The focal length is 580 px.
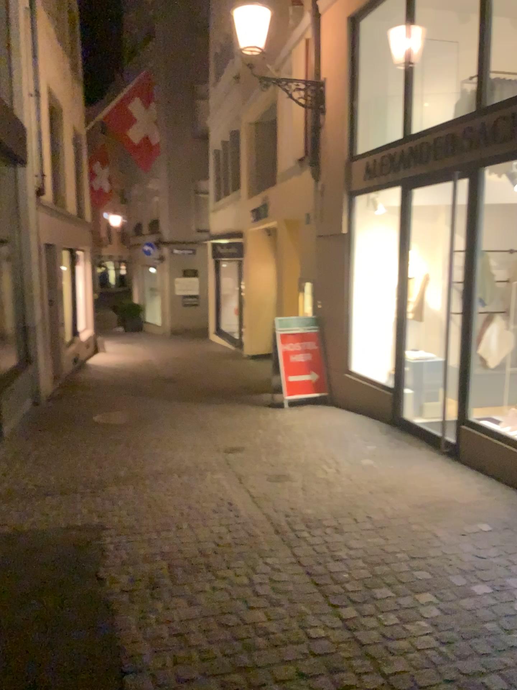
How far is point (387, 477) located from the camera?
461 cm

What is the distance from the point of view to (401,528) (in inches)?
144

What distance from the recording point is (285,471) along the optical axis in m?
4.80

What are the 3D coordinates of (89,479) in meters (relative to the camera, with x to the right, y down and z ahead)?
(-1.34, 1.13, 4.59)

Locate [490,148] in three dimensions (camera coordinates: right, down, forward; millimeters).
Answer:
(1863, -1513, 4633)

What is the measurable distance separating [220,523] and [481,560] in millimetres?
1593

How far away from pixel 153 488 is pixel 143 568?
4.21 ft

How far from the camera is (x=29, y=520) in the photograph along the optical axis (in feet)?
12.6

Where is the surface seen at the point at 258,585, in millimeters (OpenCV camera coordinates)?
(6, 1281, 2998)

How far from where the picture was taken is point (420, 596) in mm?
2877

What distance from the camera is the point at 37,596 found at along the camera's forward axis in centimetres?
290

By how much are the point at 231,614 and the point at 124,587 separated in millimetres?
607

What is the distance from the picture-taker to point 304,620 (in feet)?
8.81

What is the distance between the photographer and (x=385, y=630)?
2598mm

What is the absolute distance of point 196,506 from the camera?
4062 millimetres
